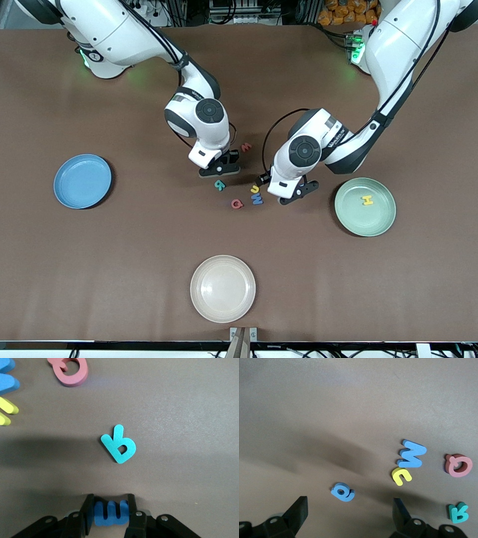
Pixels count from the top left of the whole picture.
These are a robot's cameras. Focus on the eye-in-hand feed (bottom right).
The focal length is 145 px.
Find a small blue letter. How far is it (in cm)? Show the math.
Pixel: (343, 491)
Edges: (334, 485), (351, 499)
Size in pixels = sqrt((351 - 334)**2 + (499 - 485)**2) = 22 px
True size ~ 3.4 cm
Depth = focal length * true size / size in pixels = 145 * 3.4 / 22 = 22.4 cm
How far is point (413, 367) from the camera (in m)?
0.162
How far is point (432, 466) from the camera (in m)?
0.207
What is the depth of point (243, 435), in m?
0.191
